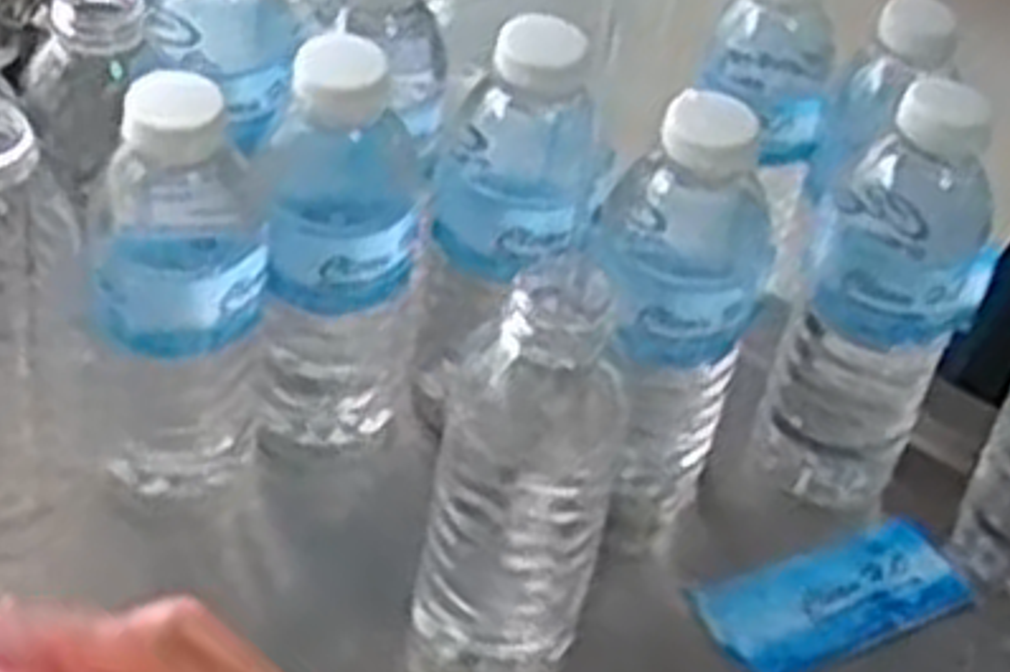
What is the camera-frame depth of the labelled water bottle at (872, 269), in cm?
68.1
